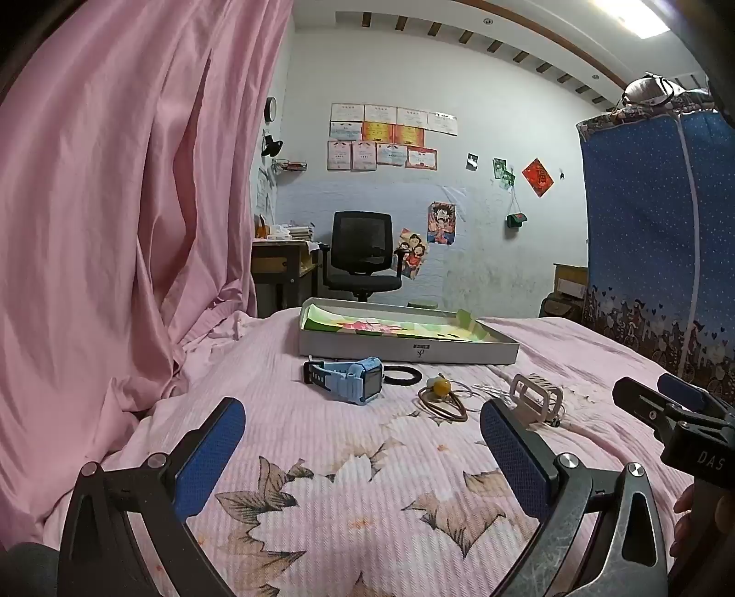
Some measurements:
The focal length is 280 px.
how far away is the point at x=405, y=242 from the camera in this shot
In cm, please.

Approximately 224.5 cm

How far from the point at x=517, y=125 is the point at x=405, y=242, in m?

Approximately 1.791 m

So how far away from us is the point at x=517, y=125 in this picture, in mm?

Approximately 2010 mm

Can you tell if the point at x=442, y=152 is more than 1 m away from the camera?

Yep

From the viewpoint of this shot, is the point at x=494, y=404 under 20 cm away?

Yep

